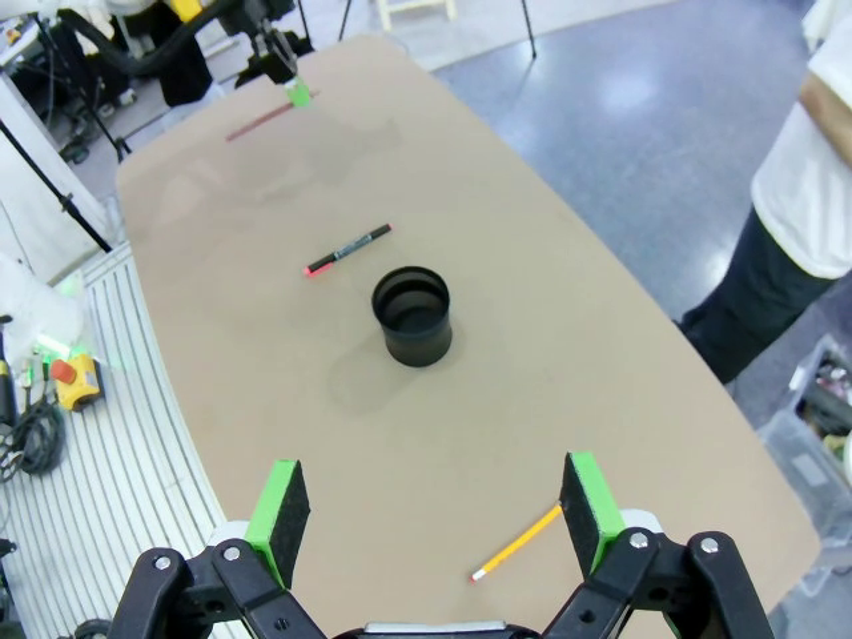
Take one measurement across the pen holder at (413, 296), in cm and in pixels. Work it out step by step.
Physical span ≈ 11.8 cm
Opposite edges: (398, 269), (434, 363)
Span in the image = √((434 − 398)² + (363 − 269)²) = 101 px
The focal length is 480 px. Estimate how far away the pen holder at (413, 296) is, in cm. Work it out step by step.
Depth = focal length × physical span ÷ span in the image = 480 × 11.8 ÷ 101 = 56.1 cm
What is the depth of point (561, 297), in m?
0.60
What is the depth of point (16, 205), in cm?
141.0
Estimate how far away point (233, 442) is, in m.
0.56
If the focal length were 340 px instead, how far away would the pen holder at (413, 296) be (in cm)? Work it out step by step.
Depth = focal length × physical span ÷ span in the image = 340 × 11.8 ÷ 101 = 39.7 cm
